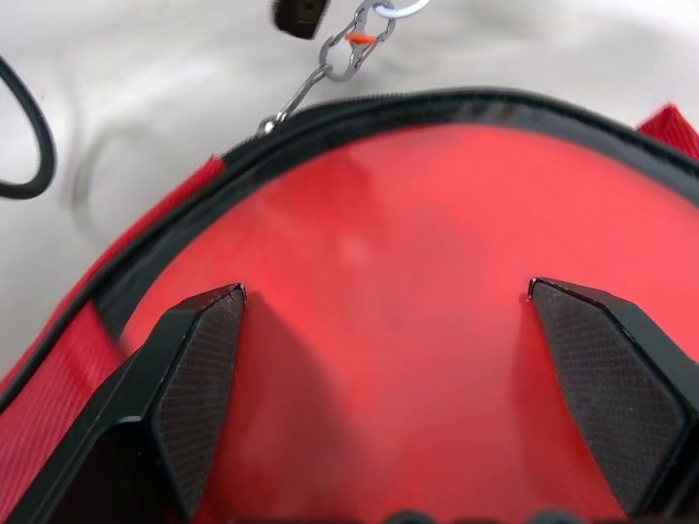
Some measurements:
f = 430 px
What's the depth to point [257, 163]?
Around 5.0 inches.

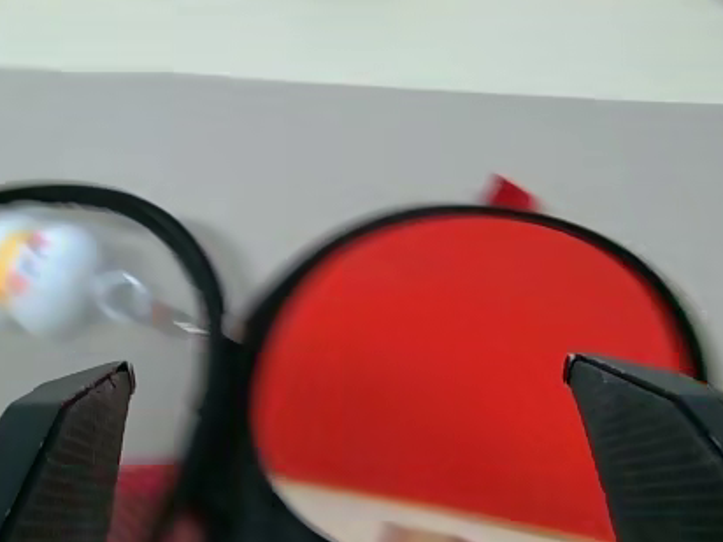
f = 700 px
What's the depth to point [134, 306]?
Around 12.9 inches.

